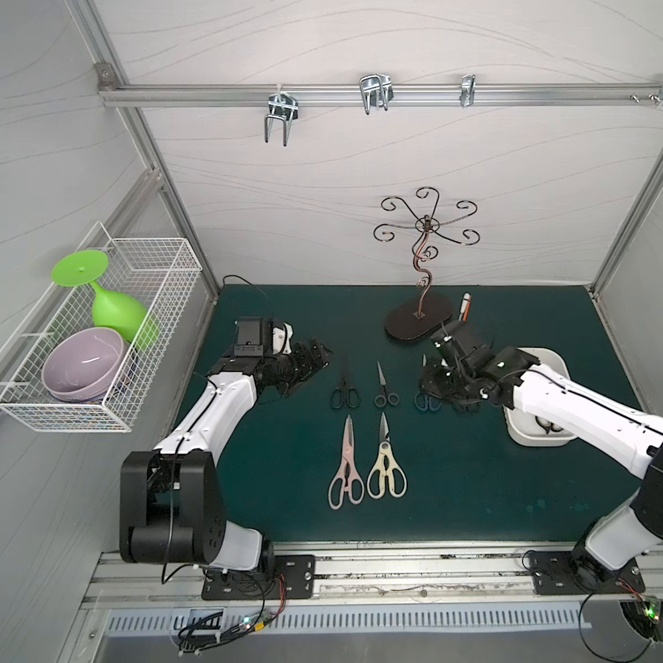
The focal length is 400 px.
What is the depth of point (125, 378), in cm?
59.3
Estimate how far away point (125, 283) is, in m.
0.803
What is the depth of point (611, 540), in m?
0.598
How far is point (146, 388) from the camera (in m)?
0.640
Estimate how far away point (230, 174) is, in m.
0.982
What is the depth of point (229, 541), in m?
0.555
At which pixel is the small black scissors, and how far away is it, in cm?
(394, 399), 99.4 cm
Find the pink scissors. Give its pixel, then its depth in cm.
(350, 482), 86.4 cm
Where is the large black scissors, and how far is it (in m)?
(346, 394), 0.997 m
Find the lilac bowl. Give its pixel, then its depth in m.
(91, 359), 0.646 m
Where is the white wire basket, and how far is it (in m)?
(96, 343), 0.622 m
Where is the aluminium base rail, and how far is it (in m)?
(498, 576), 0.770 m
